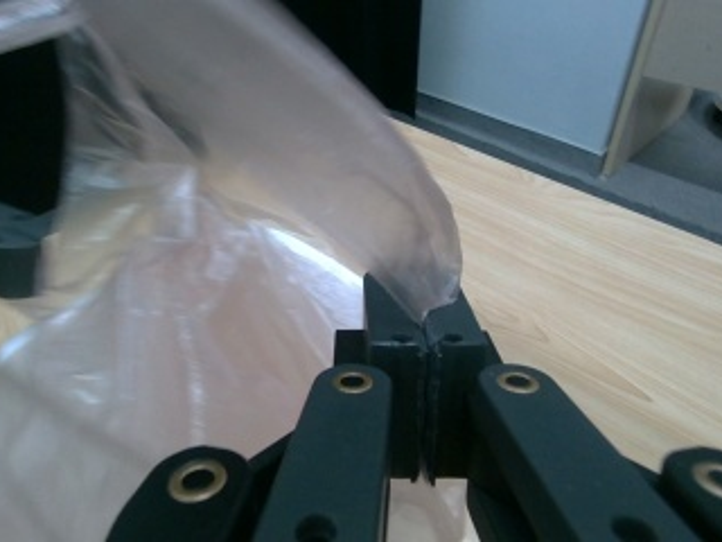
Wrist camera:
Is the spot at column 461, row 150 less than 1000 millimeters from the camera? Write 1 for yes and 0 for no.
1
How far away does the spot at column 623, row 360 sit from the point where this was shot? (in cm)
33.0 centimeters
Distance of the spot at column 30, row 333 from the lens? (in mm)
382 millimeters
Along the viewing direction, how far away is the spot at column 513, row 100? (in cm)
159.1 centimeters
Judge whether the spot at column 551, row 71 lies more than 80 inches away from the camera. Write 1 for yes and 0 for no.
0
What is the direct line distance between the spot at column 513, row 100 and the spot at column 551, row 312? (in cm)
140.5 centimeters
